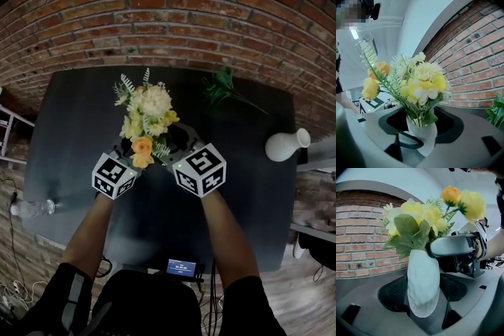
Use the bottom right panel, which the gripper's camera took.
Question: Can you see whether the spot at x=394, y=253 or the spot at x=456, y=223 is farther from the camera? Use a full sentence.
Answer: Between the spot at x=394, y=253 and the spot at x=456, y=223, the greater distance from the camera belongs to the spot at x=456, y=223.

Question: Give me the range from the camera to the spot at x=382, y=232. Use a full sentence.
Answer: From the viewpoint of this photo, the spot at x=382, y=232 is 0.316 m away.

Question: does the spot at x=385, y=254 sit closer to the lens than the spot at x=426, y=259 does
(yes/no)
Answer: No.

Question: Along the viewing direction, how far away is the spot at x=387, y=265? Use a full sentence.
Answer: The depth of the spot at x=387, y=265 is 0.361 m.

